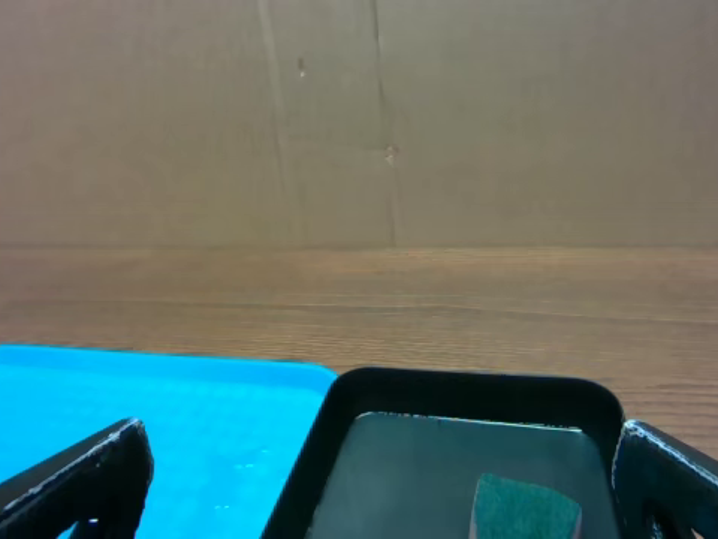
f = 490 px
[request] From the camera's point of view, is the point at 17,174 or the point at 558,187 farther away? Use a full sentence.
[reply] Of the point at 558,187 and the point at 17,174, the camera is farther from the point at 17,174.
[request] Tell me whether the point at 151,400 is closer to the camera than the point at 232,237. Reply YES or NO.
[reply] YES
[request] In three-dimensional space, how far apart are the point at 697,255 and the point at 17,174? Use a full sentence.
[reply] Going straight from the point at 697,255 to the point at 17,174 covers 38.3in.
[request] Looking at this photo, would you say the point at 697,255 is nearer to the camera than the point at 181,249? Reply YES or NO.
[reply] YES
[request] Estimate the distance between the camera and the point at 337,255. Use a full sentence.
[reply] The distance between the lens and the point at 337,255 is 25.8in.
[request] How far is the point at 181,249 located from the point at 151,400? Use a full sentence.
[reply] The direct distance between the point at 181,249 and the point at 151,400 works out to 14.5in.
